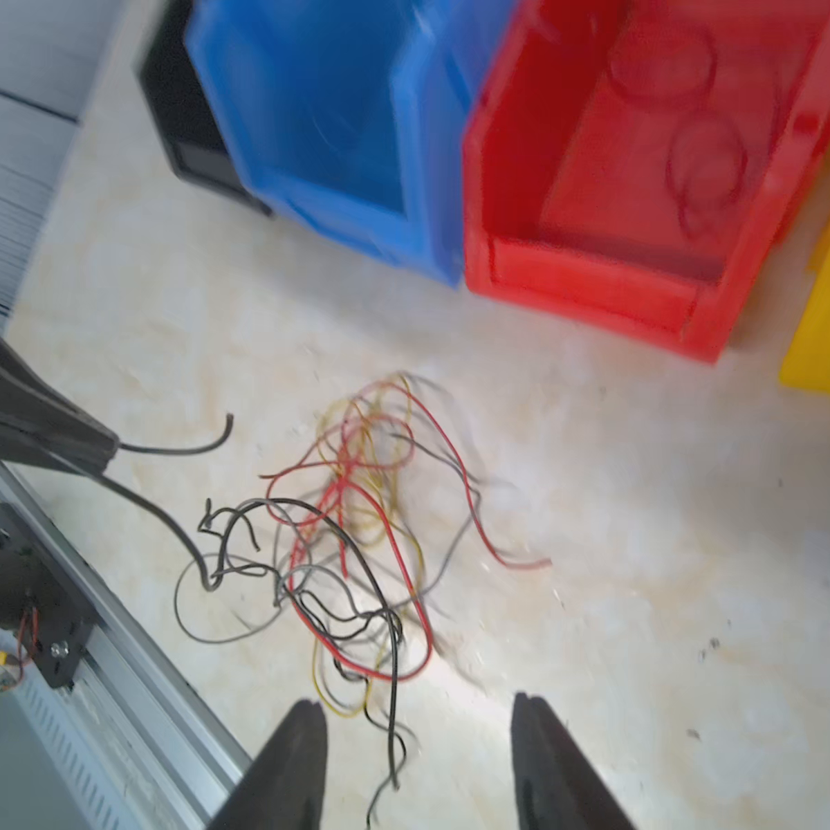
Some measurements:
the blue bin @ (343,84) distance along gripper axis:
29.4 cm
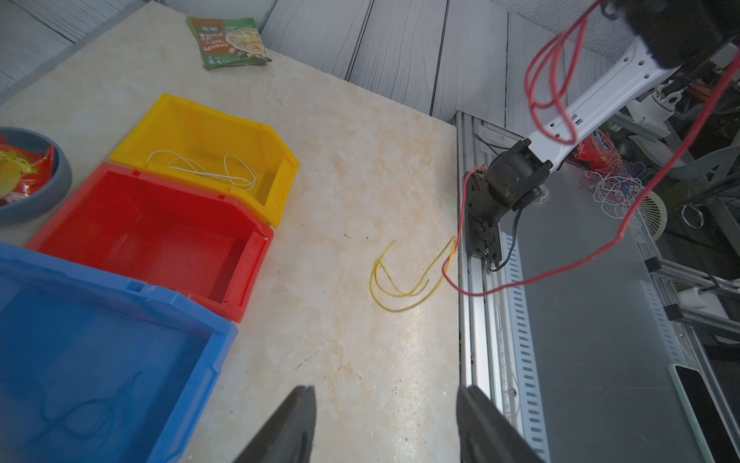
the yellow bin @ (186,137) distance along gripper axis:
33.9 cm
